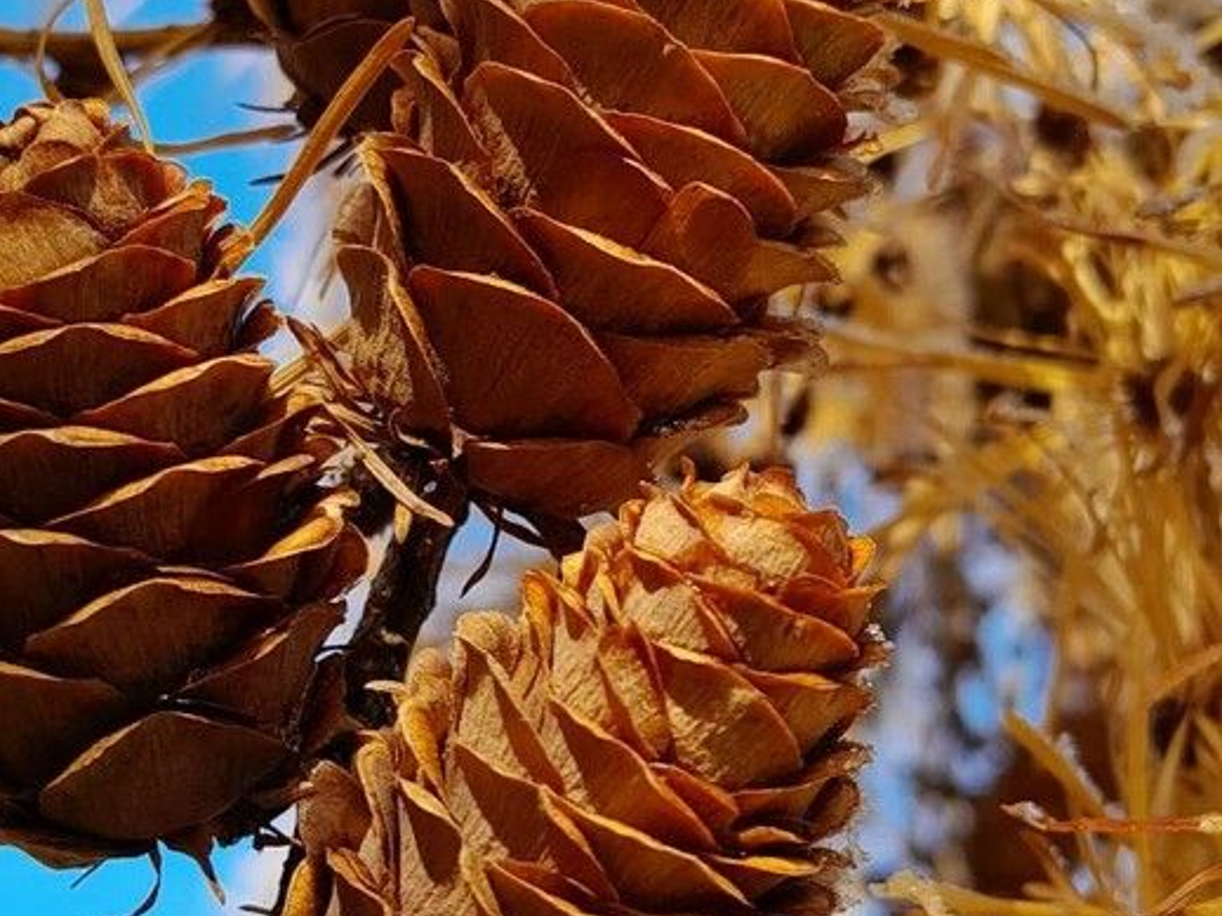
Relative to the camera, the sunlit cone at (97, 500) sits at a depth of 0.141 m.
